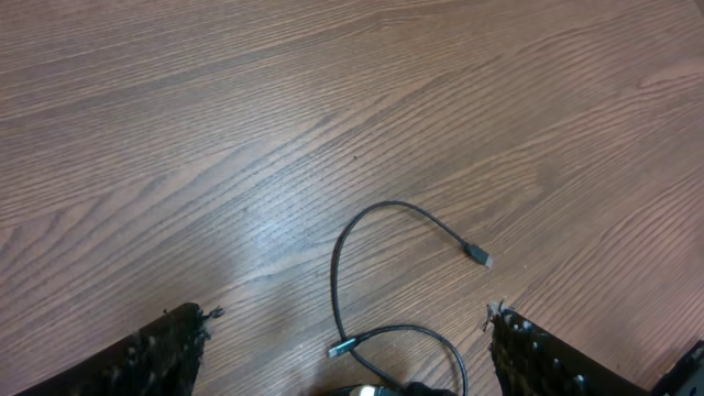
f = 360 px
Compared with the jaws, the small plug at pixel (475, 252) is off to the right.
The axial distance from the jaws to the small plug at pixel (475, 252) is 10.8 inches.
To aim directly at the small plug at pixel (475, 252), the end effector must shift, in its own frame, down.
